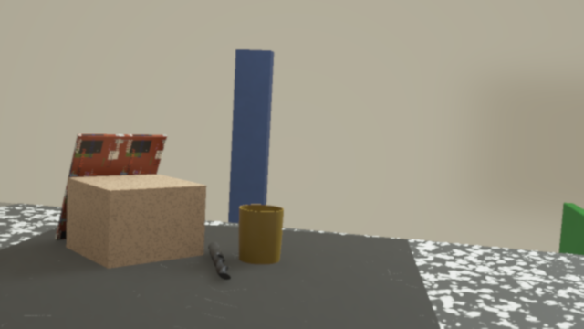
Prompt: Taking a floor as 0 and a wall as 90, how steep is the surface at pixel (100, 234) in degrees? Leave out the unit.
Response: 90

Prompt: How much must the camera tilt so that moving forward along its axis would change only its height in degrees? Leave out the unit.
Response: 85

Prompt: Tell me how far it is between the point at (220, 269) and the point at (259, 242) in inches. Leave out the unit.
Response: 2.2

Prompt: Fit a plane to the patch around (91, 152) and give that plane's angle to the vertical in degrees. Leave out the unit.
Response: 25

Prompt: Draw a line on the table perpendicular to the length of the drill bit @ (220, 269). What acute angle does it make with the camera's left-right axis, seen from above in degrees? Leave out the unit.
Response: 13

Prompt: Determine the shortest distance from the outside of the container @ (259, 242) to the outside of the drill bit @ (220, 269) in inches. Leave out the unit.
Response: 0.6

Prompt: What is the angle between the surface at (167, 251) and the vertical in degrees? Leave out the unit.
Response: 0

